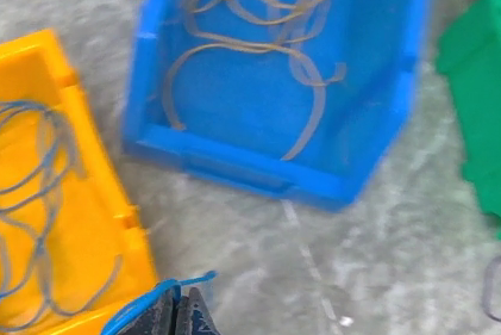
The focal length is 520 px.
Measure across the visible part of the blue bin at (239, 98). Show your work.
Actual span ≈ 15.0 cm
Edge pixels: (136, 42), (413, 82)
Span in pixels = √((413 - 136)² + (82 - 42)²) = 280 px
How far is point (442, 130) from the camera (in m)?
0.402
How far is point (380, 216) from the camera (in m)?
0.382
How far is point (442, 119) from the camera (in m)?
0.403
